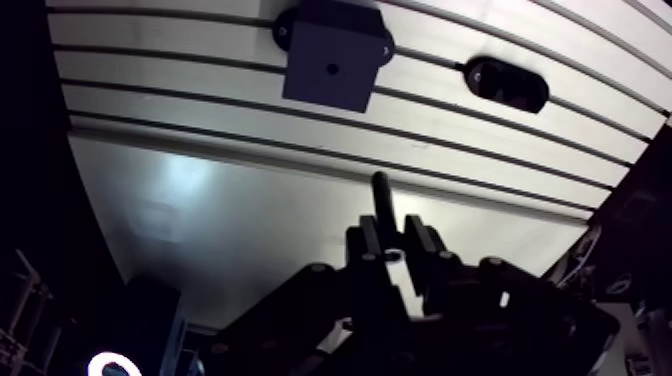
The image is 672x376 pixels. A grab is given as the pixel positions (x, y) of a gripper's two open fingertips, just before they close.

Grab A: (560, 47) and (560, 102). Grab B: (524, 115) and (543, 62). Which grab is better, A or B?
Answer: B

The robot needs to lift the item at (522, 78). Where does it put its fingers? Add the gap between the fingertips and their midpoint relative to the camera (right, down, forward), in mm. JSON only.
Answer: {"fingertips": [[498, 108], [518, 56]], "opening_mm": 67, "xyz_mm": [196, -114, 358]}

